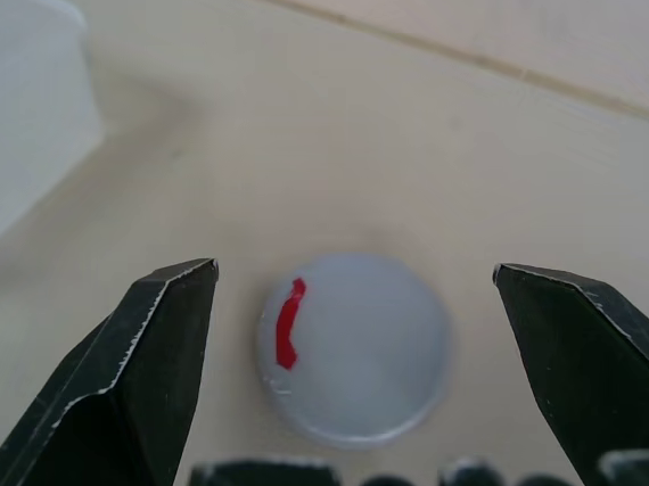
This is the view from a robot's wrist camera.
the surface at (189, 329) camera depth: 8.0 centimetres
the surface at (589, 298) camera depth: 7.2 centimetres
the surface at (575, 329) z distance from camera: 7.5 centimetres
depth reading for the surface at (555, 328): 8.0 centimetres
